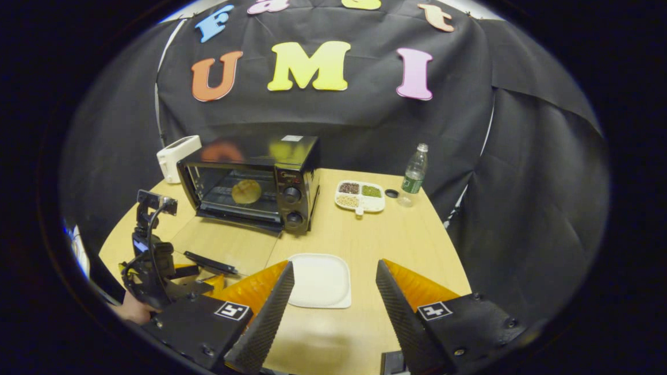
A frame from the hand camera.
Locate a plate and estimate the distance from the camera (mm). Write absent for anything that's not in the picture.
(x=319, y=280), 323 mm

Give the depth of the spot at (x=472, y=171) relative to the camera.
799 mm

How far is the plastic bottle from me, looking through this camera? Write absent for anything that's not in the picture.
490 mm

Find the roll. Give the pixel, then the depth in mm. Write absent for anything that's not in the picture.
(x=245, y=191), 453 mm

please estimate depth for the spot at (x=354, y=109)
725 mm

